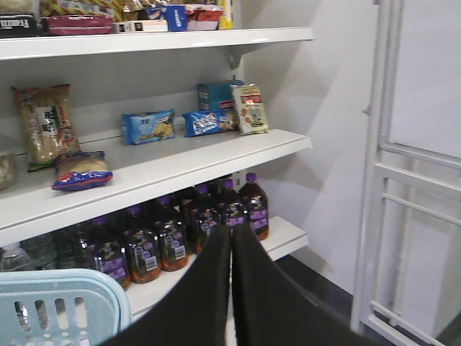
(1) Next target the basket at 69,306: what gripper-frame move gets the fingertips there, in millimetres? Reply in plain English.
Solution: From the current fingertip position, the basket at 69,306 is reached by moving 147 millimetres left, 170 millimetres down and 160 millimetres forward.
